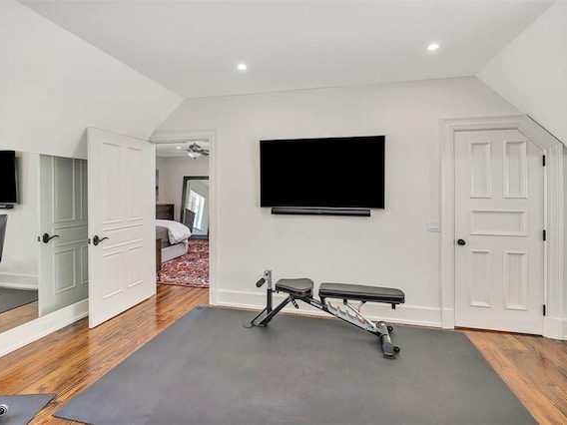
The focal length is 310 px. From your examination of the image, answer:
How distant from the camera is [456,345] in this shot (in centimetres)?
281

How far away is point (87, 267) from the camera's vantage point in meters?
3.63

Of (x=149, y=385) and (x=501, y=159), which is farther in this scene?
(x=501, y=159)

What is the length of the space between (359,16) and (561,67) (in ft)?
5.04

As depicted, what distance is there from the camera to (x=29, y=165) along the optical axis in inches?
115

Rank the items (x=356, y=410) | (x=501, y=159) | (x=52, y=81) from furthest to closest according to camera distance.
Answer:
(x=501, y=159) > (x=52, y=81) > (x=356, y=410)

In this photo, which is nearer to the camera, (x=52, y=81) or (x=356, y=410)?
(x=356, y=410)

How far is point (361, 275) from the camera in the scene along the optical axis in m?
3.42

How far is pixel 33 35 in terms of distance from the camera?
6.94 ft

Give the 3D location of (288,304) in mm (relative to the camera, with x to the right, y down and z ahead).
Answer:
(62, 1100, 3671)

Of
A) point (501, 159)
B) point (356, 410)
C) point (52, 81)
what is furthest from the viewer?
point (501, 159)

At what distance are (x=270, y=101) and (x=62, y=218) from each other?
262cm

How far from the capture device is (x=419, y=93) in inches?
127

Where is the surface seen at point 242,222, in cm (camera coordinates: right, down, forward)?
(-50, 13, 371)

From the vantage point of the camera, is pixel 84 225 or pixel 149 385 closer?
pixel 149 385

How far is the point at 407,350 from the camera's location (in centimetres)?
271

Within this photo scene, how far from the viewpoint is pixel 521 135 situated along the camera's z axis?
3.04 metres

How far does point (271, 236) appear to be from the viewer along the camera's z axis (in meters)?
3.65

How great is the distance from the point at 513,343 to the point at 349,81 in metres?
2.99

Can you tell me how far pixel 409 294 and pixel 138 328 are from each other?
9.43ft

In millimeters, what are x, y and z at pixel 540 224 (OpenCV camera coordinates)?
(2485, 122, 3029)

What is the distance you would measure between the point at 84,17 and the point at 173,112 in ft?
5.80

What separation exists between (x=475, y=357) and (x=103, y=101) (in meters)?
4.15
